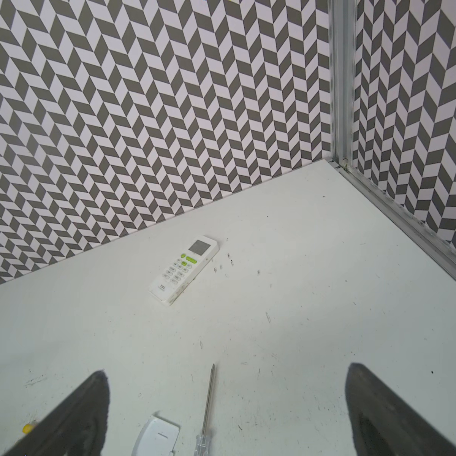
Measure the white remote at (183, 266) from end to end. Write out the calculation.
True size ~ 13.6 cm
Edges: (156, 298), (209, 238)
Apparent size = sqrt((209 - 156)**2 + (298 - 238)**2) = 80 px
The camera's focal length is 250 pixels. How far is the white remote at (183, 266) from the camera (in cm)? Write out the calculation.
Distance from the camera = focal length * true size / apparent size = 250 * 13.6 / 80 = 42.5 cm
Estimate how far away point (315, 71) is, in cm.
48.9
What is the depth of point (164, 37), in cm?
42.3
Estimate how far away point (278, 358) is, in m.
0.301
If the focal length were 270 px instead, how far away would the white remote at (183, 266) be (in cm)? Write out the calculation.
Distance from the camera = focal length * true size / apparent size = 270 * 13.6 / 80 = 45.9 cm
